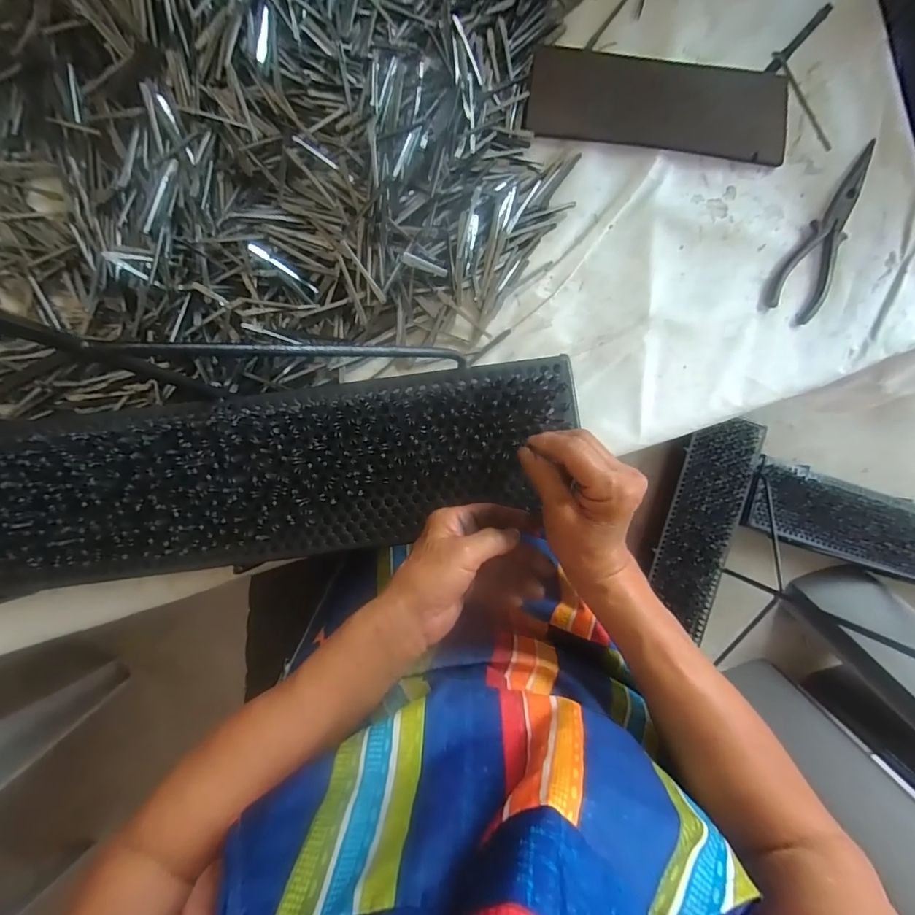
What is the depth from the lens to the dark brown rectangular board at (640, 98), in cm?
46.4
